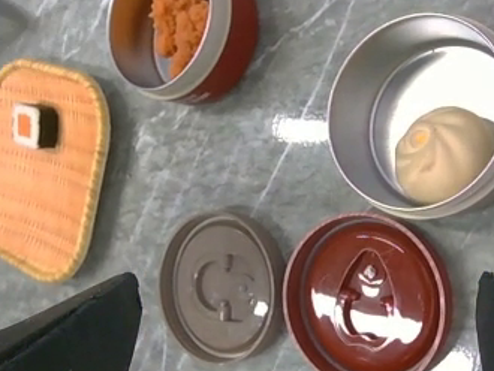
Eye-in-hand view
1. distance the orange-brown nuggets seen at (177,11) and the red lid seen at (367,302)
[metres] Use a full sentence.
The orange-brown nuggets seen at (177,11) and the red lid seen at (367,302) are 0.260 metres apart.
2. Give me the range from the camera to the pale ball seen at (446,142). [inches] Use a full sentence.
The camera sees the pale ball seen at (446,142) at a depth of 12.5 inches.
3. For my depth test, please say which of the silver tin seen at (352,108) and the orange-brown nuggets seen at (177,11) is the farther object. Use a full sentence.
Between the silver tin seen at (352,108) and the orange-brown nuggets seen at (177,11), the one lying at greater depth is the orange-brown nuggets.
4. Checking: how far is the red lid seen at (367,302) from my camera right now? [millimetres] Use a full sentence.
The camera sees the red lid seen at (367,302) at a depth of 390 millimetres.
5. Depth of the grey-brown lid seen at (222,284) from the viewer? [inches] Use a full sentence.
In camera coordinates, the grey-brown lid seen at (222,284) has a depth of 18.0 inches.
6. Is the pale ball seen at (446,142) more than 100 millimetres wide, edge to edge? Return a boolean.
false
